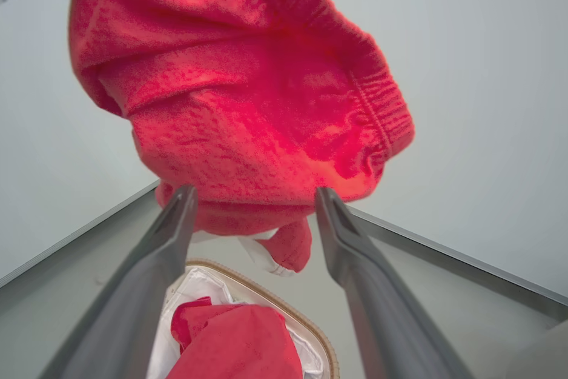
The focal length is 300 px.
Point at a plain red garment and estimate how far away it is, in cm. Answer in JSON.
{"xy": [219, 53], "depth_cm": 12.7}
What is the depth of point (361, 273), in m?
0.07
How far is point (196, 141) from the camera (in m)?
0.13
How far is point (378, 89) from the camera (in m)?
0.14
